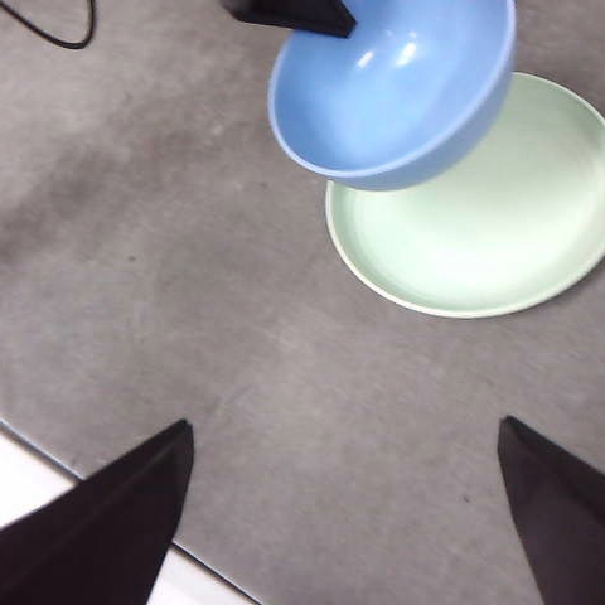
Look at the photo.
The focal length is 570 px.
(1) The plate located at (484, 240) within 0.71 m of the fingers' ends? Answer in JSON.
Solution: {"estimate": true}
